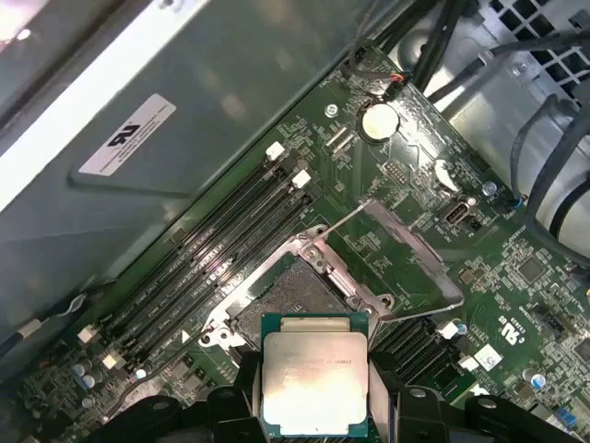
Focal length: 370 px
The depth at pixel 414,82 is 0.216 m.
In the comparison between the empty socket at 294,297 and the cpu at 313,378, the closer to the camera is the cpu.
The distance from the camera to pixel 325,330 is 0.151 m.
From the lens, pixel 48,93 is about 0.064 m away.
